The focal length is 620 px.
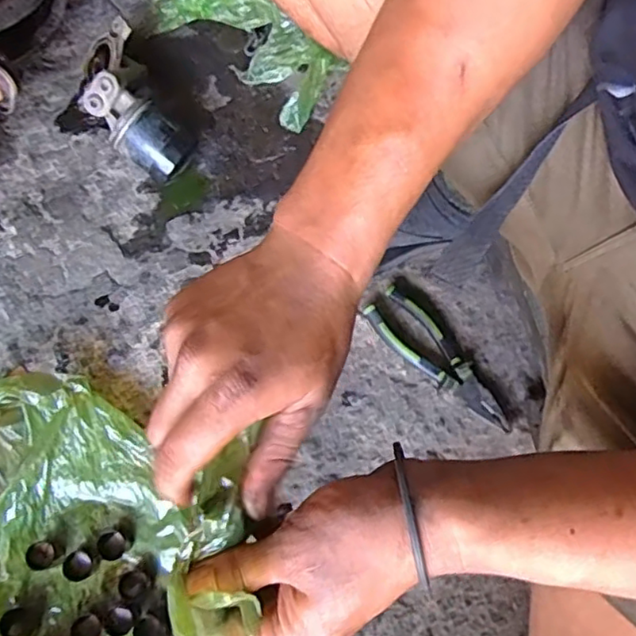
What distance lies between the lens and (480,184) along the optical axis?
1.378 feet

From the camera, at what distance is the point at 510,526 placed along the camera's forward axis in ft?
0.876

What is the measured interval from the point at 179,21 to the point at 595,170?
588mm

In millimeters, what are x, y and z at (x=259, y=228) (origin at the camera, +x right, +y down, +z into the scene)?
(-66, -101, 703)

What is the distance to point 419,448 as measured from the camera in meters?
0.639

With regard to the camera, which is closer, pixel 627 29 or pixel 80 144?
pixel 627 29

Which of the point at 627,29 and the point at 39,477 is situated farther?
the point at 39,477

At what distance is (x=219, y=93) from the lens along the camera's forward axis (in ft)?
2.471

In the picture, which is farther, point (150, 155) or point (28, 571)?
point (150, 155)

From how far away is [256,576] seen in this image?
0.929ft

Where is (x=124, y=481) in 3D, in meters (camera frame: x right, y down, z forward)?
(-0.188, 0.160, 0.608)

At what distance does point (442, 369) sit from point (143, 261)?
0.347 m

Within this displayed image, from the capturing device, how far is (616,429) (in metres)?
0.358

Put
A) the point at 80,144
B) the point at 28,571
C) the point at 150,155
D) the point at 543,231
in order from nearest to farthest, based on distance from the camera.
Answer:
the point at 543,231 < the point at 28,571 < the point at 150,155 < the point at 80,144

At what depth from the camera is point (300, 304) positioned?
29.3cm

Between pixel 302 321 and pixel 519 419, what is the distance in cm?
43.3

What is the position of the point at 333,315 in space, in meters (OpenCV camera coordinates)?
(0.007, -0.001, 0.300)

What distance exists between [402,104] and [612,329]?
7.14 inches

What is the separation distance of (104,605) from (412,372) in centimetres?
37.8

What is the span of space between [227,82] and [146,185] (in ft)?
0.533

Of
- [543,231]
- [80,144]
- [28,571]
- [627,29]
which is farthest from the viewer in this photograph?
[80,144]

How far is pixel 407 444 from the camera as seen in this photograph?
0.642 m

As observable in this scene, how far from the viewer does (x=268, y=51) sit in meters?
0.743
